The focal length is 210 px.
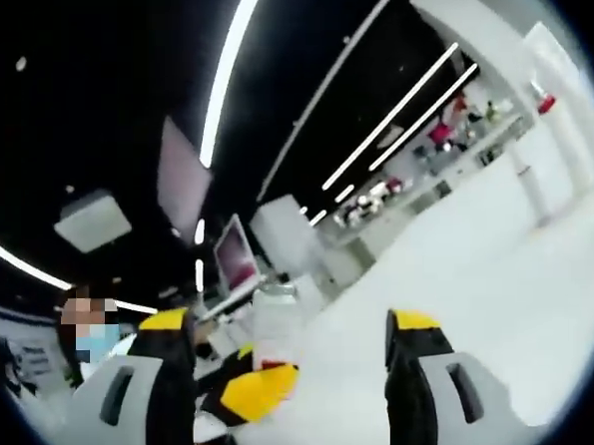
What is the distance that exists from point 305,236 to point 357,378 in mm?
4712

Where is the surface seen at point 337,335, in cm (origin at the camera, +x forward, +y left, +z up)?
(36.0, -7.9, -21.7)

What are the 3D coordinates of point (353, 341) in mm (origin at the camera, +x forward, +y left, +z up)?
(300, -94, -196)

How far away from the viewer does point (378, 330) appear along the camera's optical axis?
0.285m

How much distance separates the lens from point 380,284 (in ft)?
1.587

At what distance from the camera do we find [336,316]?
1.539 feet

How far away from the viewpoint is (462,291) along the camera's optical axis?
0.209 m

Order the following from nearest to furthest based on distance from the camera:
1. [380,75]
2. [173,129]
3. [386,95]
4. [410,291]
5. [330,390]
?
[330,390] → [410,291] → [173,129] → [380,75] → [386,95]

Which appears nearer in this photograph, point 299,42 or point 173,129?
point 173,129

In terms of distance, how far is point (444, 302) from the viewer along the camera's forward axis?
222 millimetres

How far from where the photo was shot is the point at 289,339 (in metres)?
0.113

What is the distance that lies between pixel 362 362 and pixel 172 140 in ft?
2.824

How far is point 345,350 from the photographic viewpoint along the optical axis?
0.940ft

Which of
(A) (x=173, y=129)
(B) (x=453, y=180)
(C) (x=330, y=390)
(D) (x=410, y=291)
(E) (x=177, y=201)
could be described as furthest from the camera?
(B) (x=453, y=180)

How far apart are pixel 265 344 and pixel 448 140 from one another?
4.931 m

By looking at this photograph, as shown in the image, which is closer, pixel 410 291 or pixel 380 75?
pixel 410 291

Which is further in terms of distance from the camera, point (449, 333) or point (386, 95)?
point (386, 95)

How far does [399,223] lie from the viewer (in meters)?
2.514

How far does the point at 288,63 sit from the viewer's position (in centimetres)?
201.0

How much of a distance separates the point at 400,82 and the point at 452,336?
4547mm

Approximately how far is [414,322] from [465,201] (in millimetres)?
695

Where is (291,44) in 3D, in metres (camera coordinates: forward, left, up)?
(1.757, 0.049, 1.999)

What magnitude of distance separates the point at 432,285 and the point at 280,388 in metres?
0.310
